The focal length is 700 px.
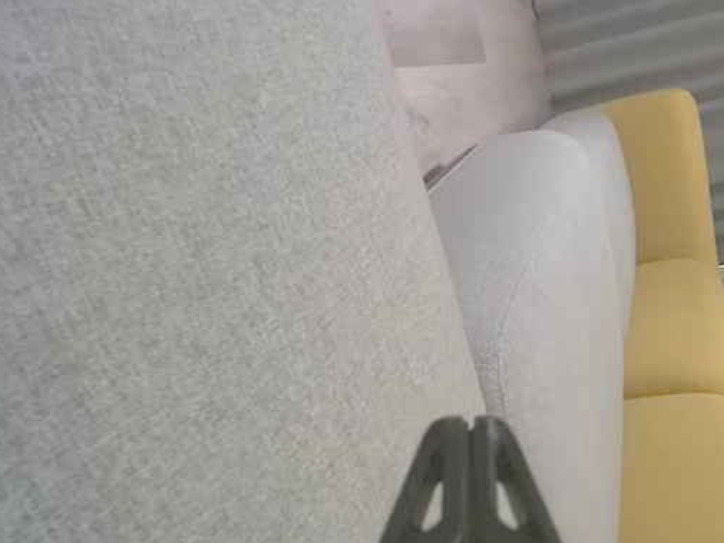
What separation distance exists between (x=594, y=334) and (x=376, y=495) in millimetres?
815

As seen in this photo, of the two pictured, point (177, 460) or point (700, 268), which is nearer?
point (177, 460)

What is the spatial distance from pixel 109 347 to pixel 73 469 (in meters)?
0.027

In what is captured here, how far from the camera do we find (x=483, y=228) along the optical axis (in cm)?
88.1

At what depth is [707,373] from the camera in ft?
5.414

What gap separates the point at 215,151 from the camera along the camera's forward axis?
20.1 centimetres

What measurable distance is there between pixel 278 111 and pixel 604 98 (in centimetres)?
350.1

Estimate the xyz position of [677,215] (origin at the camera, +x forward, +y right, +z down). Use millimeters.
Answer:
(2622, 1210, -225)

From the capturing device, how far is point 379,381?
10.24 inches

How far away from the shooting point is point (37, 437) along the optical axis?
0.440 ft

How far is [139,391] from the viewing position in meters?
0.157

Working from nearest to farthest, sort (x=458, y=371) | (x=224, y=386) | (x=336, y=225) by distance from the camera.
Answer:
(x=224, y=386)
(x=336, y=225)
(x=458, y=371)

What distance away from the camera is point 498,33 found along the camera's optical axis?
250.7 centimetres

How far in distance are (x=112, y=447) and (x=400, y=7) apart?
1.568 m

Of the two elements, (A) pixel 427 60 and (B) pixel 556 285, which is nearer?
(B) pixel 556 285

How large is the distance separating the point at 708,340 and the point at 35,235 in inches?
78.14

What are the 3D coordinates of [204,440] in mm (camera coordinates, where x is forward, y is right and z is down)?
(170, -38, 41)

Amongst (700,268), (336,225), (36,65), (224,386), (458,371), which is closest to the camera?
(36,65)

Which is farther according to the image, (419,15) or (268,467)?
(419,15)

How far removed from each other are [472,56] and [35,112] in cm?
210.0

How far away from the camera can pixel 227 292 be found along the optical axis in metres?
0.191

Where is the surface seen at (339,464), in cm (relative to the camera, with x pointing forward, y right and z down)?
(21.9, -0.8, 6.1)

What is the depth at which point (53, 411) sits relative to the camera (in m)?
0.138
